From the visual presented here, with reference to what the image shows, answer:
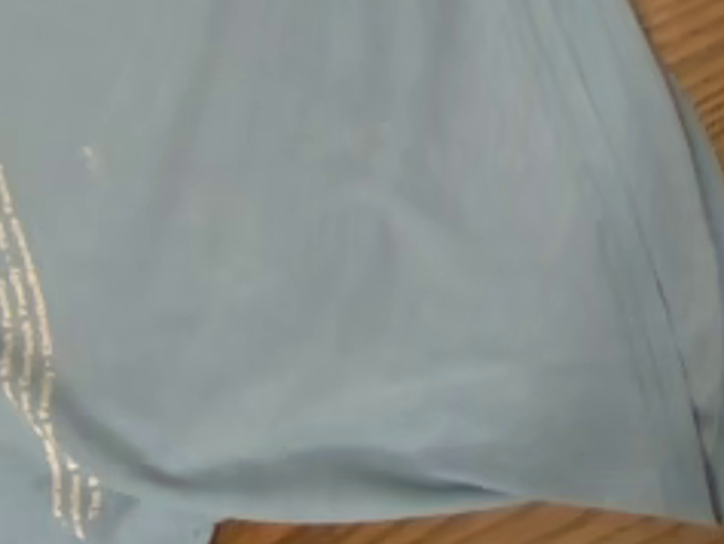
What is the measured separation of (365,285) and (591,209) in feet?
0.299

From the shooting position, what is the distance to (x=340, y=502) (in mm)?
399

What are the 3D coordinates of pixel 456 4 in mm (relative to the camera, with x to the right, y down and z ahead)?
(35, -100, 362)

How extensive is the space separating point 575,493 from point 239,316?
146 mm

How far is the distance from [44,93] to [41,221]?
2.14 inches

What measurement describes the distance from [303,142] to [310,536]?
15.8 cm

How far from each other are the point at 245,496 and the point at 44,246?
0.135 meters

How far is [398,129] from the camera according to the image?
1.229 feet

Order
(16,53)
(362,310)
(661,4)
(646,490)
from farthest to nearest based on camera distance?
(16,53)
(362,310)
(646,490)
(661,4)

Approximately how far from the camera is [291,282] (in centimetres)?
39.5

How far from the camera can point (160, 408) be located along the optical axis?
16.48 inches

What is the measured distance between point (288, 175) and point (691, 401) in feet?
0.564

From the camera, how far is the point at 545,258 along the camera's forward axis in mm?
366

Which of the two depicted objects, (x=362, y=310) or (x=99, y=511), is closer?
(x=362, y=310)

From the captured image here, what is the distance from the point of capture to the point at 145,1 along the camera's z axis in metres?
0.396

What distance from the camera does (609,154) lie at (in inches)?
13.95

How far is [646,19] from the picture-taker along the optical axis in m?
0.344

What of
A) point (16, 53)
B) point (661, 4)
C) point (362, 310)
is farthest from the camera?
point (16, 53)

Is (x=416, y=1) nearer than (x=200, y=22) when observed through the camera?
Yes

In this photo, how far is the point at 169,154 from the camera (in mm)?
403

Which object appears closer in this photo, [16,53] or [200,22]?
[200,22]

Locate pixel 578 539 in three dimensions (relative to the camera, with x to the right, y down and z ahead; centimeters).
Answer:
(8.1, 9.9, 37.9)

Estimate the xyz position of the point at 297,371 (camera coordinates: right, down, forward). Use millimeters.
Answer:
(-25, 38, 400)
